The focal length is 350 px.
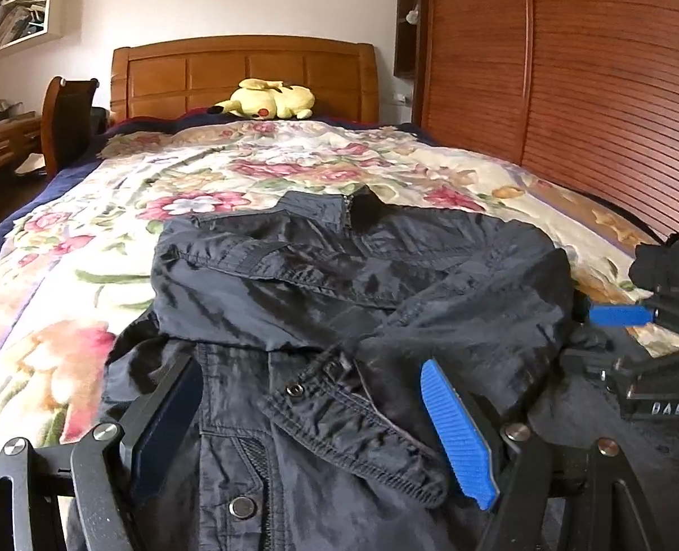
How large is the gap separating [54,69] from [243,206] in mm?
1718

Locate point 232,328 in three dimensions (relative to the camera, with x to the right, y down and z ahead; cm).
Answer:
(-8.9, 4.4, 27.9)

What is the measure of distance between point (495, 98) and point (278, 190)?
98.9 cm

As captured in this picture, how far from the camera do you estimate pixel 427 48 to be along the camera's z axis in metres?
1.40

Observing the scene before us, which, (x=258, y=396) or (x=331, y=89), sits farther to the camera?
(x=331, y=89)

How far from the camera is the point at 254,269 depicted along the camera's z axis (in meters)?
0.34

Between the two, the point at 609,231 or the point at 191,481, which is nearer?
the point at 191,481

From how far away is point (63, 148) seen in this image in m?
0.85

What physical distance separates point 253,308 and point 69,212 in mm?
558

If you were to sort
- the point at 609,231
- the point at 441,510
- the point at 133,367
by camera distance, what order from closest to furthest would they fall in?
1. the point at 441,510
2. the point at 133,367
3. the point at 609,231

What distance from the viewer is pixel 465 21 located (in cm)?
112.0

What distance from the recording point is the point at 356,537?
139mm

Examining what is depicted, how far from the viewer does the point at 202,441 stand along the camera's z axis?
7.56 inches

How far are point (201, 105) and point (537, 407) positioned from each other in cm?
175.4

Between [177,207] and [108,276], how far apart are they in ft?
0.80

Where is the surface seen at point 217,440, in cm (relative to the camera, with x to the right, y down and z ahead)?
(-7.6, 10.6, 19.4)

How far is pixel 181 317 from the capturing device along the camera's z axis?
277 millimetres

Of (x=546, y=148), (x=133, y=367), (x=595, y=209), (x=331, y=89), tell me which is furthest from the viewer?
(x=331, y=89)

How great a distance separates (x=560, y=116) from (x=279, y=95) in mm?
1183

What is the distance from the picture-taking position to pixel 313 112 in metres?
1.67

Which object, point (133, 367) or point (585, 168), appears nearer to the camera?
point (133, 367)

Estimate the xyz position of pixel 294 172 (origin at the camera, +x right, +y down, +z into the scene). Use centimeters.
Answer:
(-11.0, -25.7, 84.2)

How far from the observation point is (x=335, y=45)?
1591 mm
